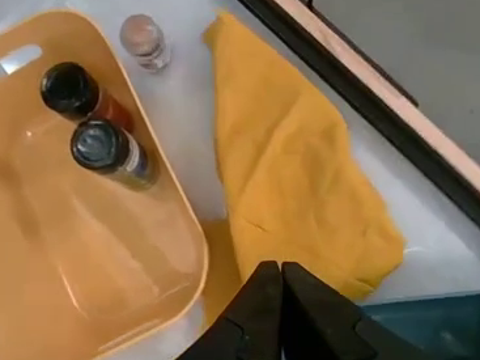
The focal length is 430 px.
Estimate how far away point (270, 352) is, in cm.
6.2
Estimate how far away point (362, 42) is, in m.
1.31
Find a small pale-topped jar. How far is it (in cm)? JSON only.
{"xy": [144, 38], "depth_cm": 40.7}
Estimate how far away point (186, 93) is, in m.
0.46
